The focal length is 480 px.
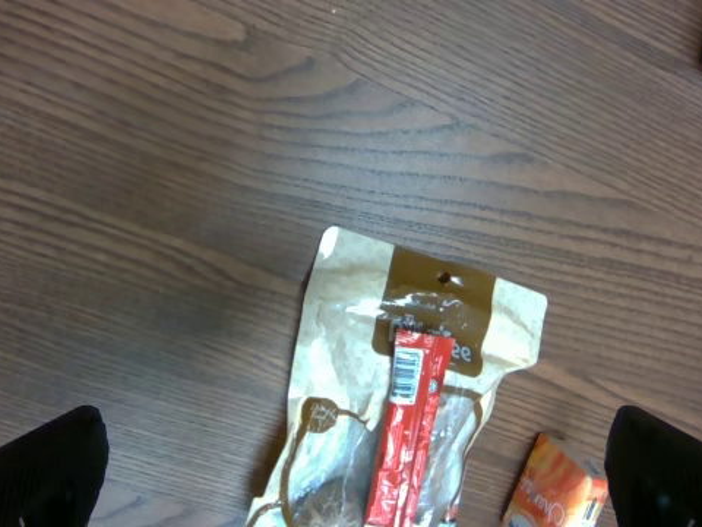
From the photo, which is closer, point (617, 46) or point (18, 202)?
point (18, 202)

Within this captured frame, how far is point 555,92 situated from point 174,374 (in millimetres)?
286

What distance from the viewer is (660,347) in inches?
13.21

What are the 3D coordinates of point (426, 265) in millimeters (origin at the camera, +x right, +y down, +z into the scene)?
(46, 1, 290)

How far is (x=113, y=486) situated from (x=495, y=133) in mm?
316

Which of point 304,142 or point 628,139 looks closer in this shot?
point 304,142

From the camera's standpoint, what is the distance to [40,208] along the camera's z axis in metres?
0.253

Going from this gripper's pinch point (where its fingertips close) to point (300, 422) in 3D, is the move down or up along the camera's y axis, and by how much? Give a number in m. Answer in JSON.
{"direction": "down", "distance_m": 0.061}

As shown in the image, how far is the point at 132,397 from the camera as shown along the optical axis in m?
0.279

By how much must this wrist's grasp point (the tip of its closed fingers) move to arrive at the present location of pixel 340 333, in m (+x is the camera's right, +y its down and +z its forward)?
(-0.005, 0.006, 0.179)

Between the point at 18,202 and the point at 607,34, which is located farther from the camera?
the point at 607,34

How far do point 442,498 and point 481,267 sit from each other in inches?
5.89

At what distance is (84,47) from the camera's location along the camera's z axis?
0.244 metres

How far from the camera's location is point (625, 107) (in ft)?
0.985

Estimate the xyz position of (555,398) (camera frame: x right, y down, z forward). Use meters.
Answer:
(0.141, 0.094, 0.328)

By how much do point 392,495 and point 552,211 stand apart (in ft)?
0.661

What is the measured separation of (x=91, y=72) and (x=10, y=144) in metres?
0.056

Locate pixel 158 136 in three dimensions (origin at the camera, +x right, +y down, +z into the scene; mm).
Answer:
(-105, -69, 257)

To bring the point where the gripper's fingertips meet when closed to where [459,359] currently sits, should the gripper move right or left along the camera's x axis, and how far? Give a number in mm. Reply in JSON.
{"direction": "right", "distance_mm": 65}

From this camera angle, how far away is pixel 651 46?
0.296 meters

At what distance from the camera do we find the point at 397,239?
29.0 cm

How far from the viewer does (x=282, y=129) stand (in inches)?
10.54

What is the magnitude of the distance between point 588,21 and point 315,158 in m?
0.187

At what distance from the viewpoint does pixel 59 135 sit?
9.80 inches

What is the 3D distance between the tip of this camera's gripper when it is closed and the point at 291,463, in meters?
0.206
